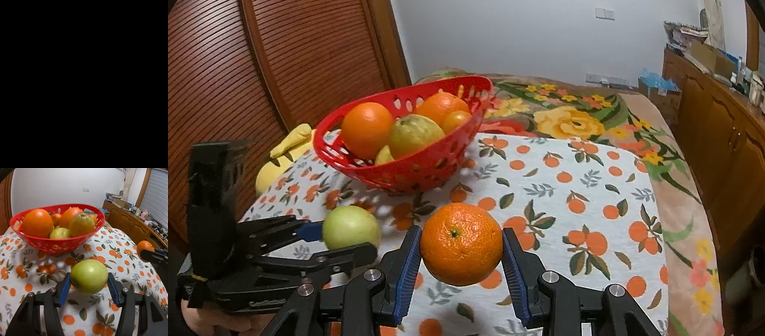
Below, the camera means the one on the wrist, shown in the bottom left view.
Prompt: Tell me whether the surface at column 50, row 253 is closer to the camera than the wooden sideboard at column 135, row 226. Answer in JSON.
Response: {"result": true}

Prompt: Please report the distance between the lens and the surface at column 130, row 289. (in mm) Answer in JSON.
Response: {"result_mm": 159}

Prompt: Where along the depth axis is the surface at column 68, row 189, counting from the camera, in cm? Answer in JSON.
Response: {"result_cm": 142.8}

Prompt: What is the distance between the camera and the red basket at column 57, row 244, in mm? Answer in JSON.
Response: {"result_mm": 117}

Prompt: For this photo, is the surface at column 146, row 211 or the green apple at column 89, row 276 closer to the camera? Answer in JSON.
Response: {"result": "green apple at column 89, row 276"}

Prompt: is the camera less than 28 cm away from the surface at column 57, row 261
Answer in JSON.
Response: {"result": true}

